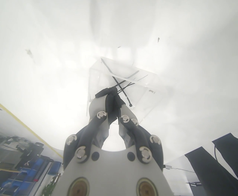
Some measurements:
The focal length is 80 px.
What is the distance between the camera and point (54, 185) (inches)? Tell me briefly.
The image puts point (54, 185) at a depth of 164.9 inches.

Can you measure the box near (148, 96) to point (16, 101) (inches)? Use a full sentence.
The distance from the box near (148, 96) to point (16, 101) is 13.1 inches.

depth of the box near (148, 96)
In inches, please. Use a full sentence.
The box near (148, 96) appears at a camera distance of 6.2 inches.

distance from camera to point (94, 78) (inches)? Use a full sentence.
The estimated depth of point (94, 78) from the camera is 5.7 inches.

